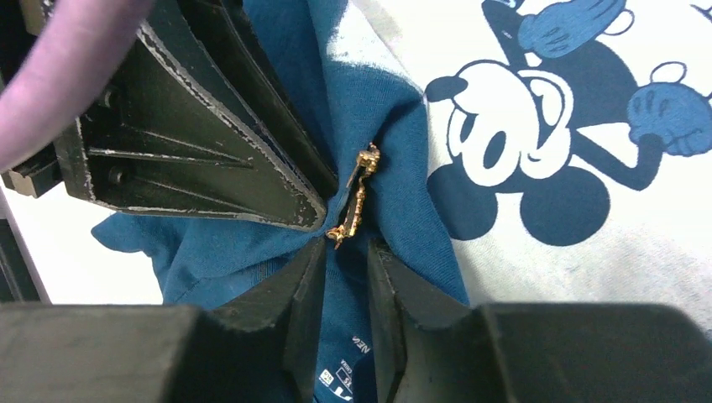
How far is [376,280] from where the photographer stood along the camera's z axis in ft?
0.394

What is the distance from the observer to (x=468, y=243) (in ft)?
0.433

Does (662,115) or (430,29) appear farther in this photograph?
(430,29)

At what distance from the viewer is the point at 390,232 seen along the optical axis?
0.134m

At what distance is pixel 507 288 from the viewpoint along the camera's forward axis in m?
0.126

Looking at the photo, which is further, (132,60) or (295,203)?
(295,203)

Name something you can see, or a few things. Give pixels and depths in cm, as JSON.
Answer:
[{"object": "small gold brooch", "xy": [357, 193], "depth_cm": 13.9}, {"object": "neck label", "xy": [336, 374], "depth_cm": 14.8}, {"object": "cartoon mouse", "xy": [520, 143], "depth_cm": 12.5}]

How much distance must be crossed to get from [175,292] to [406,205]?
5.24 inches

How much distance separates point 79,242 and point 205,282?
146mm

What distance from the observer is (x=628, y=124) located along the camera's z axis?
11.0 cm

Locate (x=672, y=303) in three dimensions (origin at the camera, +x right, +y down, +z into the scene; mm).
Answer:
(93, 30, 105)

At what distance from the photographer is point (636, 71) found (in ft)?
0.359

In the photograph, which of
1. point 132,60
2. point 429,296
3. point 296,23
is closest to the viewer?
point 429,296

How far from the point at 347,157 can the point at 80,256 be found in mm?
238

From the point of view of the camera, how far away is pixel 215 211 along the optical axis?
133 mm

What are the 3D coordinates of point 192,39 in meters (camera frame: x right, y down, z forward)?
(-0.046, -0.047, 0.104)

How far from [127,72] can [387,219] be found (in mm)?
96

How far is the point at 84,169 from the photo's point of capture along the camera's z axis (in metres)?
0.113
